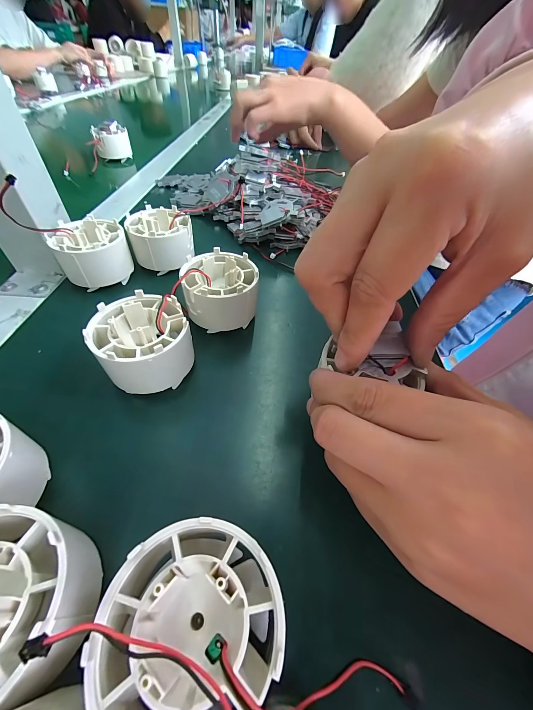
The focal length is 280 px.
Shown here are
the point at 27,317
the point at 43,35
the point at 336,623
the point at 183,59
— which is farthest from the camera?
the point at 183,59

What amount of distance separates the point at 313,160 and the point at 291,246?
38.3 centimetres

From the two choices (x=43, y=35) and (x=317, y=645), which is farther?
(x=43, y=35)

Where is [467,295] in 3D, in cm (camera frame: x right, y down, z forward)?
(7.8, -2.3, 10.8)

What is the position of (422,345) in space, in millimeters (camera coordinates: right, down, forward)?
(69, -4, 124)

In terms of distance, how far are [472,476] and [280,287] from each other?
7.60 inches

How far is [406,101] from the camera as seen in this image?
1.897ft

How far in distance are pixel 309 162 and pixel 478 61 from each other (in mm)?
443

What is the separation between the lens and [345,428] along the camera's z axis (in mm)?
100

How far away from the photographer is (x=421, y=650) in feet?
0.337

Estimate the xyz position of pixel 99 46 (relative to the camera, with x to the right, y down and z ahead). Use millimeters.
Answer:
(-873, -1614, 1461)

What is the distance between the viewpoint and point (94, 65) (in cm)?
115.7

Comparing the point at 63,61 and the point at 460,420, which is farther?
the point at 63,61

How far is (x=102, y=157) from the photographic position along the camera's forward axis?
0.448 metres

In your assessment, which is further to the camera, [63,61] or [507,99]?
[63,61]

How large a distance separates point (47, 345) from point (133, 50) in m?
2.217

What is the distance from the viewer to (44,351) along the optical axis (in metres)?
0.183

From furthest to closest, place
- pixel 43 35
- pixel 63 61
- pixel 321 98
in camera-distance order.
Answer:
pixel 43 35
pixel 63 61
pixel 321 98

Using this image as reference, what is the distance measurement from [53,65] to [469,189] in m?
1.691

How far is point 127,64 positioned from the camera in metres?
1.515

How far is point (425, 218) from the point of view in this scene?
83 mm

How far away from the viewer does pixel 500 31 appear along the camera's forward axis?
0.149m

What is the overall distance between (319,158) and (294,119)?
0.807 feet
